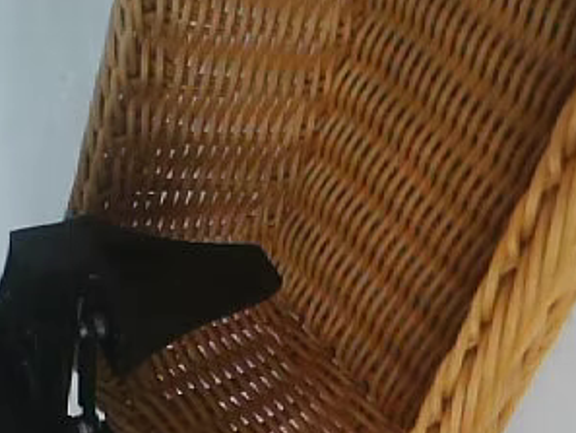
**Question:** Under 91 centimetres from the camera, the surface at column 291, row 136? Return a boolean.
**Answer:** true

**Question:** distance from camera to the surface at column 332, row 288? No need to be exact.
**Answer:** 38 centimetres

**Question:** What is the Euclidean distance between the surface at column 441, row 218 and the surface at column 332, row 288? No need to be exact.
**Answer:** 6 centimetres

